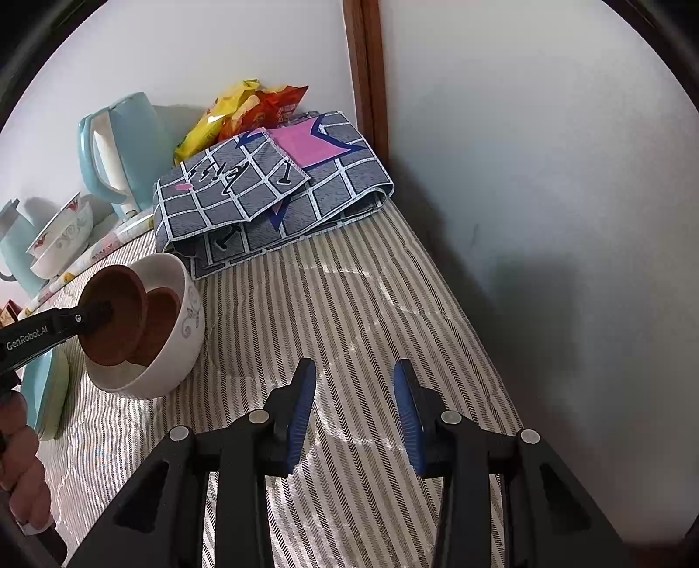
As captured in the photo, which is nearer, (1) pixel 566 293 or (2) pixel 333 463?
(2) pixel 333 463

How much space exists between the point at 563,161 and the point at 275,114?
0.34 m

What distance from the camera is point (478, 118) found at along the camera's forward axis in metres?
0.23

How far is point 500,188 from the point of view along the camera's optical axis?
0.826ft

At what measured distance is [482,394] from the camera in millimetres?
161

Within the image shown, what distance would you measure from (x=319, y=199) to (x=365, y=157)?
64 mm

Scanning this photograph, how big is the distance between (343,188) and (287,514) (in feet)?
0.88

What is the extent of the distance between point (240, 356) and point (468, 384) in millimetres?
167

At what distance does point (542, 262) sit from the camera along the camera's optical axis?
0.23 meters

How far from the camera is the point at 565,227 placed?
18.0 cm

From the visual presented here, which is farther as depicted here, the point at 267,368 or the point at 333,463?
the point at 267,368

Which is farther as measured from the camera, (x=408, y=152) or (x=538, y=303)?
(x=408, y=152)

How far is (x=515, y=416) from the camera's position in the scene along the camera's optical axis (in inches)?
5.88

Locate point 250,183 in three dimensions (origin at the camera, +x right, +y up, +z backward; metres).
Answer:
(-0.115, 0.126, -0.261)

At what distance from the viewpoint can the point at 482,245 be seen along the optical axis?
328 mm

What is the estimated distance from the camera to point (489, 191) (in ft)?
0.89

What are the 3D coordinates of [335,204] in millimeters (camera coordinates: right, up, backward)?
(-19, 87, -241)

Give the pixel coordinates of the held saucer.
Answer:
[116,323]
